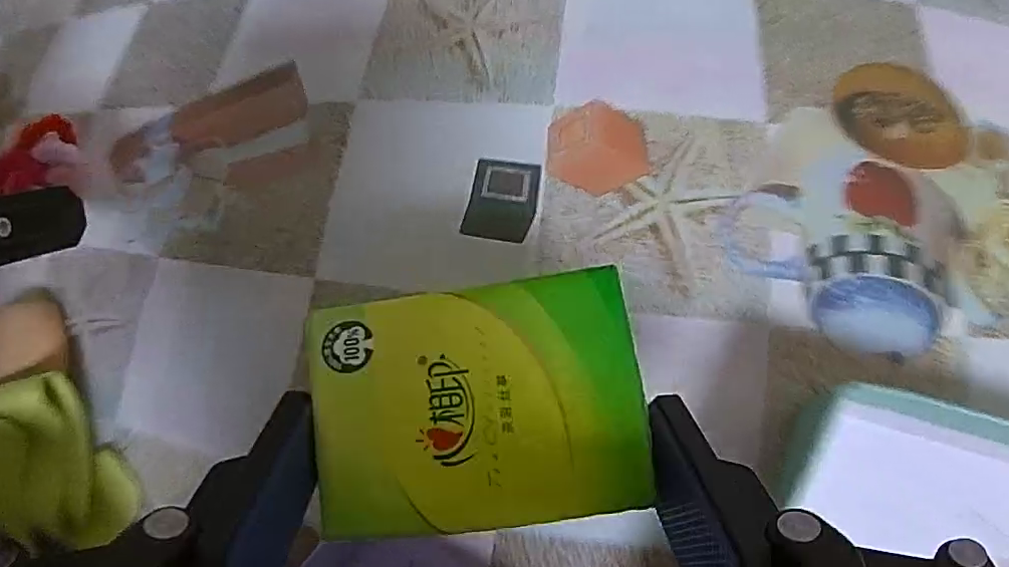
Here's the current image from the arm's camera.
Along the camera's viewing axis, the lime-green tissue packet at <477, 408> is 10.5 centimetres out.
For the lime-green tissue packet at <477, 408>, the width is 5.9 centimetres.
